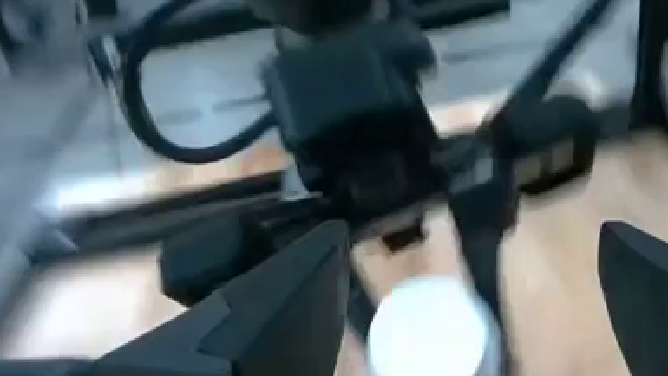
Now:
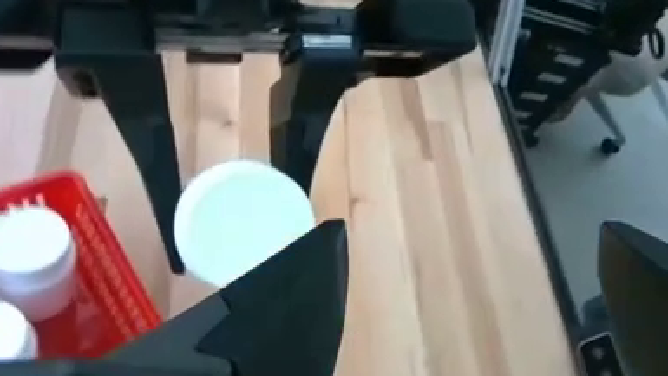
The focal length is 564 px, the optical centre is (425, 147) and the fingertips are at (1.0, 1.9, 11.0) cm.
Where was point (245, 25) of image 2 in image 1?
[410, 196]
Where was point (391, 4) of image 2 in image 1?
[506, 119]
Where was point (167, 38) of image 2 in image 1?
[364, 234]
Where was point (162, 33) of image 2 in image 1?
[359, 232]
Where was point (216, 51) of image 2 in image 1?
[399, 228]
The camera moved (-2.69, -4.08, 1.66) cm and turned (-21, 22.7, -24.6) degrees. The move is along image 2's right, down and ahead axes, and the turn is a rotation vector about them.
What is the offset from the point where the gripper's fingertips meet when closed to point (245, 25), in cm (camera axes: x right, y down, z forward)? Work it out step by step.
Same point in image 1: (410, 196)
Lens distortion: small
Without the rotation = (410, 196) rotated by (21, -22.7, 24.6) degrees = (197, -83)
Parallax in y = -83 - 25 = -108 px
Pixels from centre = -83 - 147 = -230 px
Depth = (focal length * move down - pixels from centre * move ahead) / parallax = (564 * (-4.08) - (-230) * 1.66) / (-108) = (-2301.12 - (-381.8)) / (-108) = -1919.32 / (-108) = 17.8 cm
Right of the camera = (x - centre x) * depth / focal length = (245 - 425) * 17.8 / 564 = -5.7 cm
Down from the camera = (y - centre y) * depth / focal length = (25 - 147) * 17.8 / 564 = -3.9 cm
Offset = (right, down, depth) - fingertips = (-5.7, -3.9, 17.8) - (1.0, 1.9, 11.0) = (-6.7, -5.8, 6.8) cm
Would closing now pinch that exact spot? no
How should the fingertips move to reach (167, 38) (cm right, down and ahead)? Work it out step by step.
Same point in image 1: (364, 234)
Lens distortion: small
Without the rotation = (364, 234) rotated by (21, -22.7, 24.6) degrees = (126, -68)
Parallax in y = -68 - 38 = -106 px
Pixels from centre = -68 - 147 = -215 px
Depth = (focal length * move down - pixels from centre * move ahead) / parallax = (564 * (-4.08) - (-215) * 1.66) / (-106) = (-2301.12 - (-356.9)) / (-106) = -1944.22 / (-106) = 18.3 cm
Right of the camera = (x - centre x) * depth / focal length = (167 - 425) * 18.3 / 564 = -8.4 cm
Down from the camera = (y - centre y) * depth / focal length = (38 - 147) * 18.3 / 564 = -3.5 cm
Offset = (right, down, depth) - fingertips = (-8.4, -3.5, 18.3) - (1.0, 1.9, 11.0) = (-9.4, -5.4, 7.3) cm
Would closing now pinch that exact spot? no
